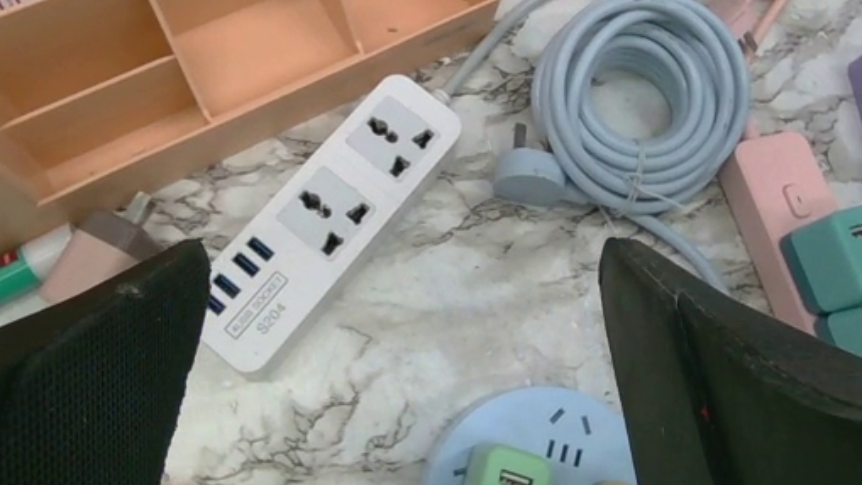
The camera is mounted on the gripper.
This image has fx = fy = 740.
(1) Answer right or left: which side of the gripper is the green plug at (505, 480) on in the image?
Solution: right
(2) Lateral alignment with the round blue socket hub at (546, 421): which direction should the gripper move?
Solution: right
